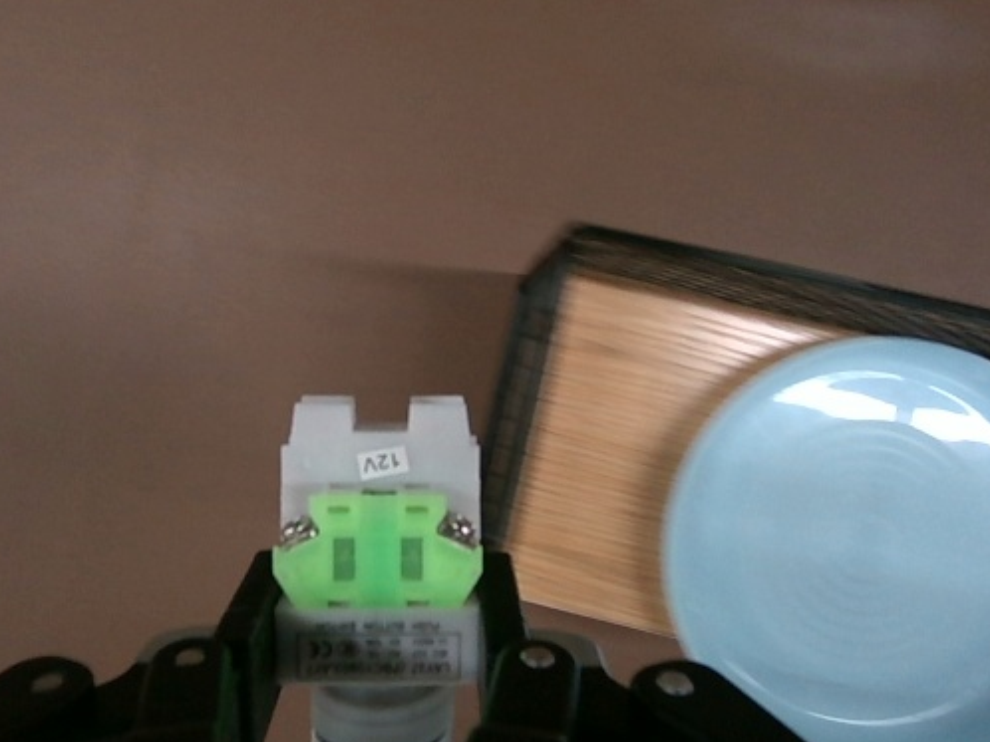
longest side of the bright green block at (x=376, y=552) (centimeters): 3.8
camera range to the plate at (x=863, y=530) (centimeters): 33.6
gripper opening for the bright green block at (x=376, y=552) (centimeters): 2.1
